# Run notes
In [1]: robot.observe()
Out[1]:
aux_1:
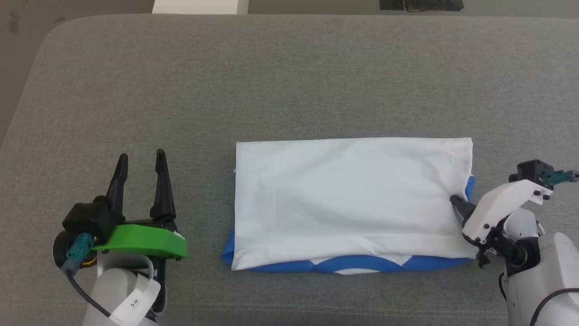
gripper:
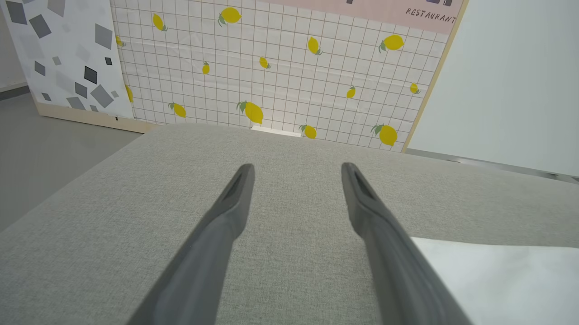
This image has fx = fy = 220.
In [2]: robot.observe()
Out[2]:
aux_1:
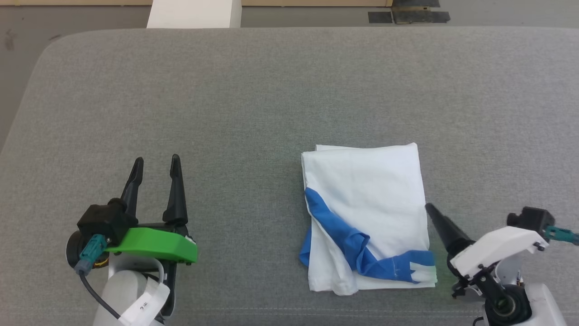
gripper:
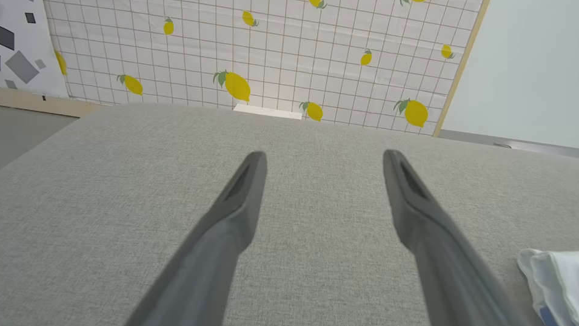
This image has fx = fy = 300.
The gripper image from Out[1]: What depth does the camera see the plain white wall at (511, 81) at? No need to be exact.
91 centimeters
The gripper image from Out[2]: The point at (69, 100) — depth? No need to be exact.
103 centimeters
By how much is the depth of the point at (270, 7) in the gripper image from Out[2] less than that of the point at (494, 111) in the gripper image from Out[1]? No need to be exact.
20 centimeters
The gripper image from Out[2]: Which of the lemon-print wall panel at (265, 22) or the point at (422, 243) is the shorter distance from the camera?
the point at (422, 243)
